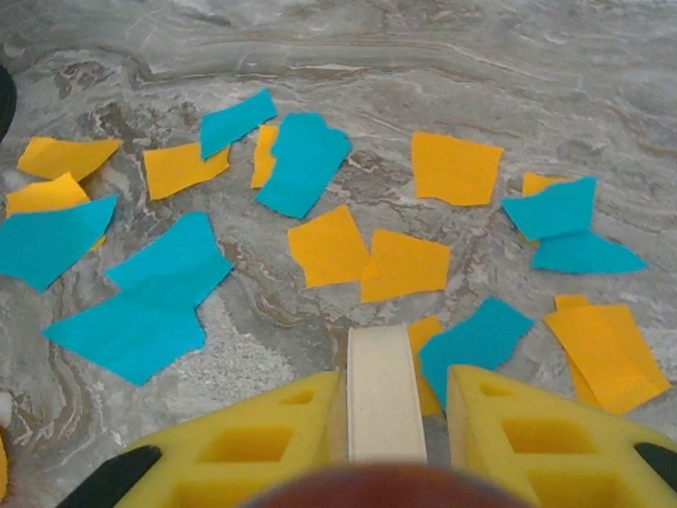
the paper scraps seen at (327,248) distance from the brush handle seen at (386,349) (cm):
22.5
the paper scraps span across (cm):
4.2
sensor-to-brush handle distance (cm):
10.3
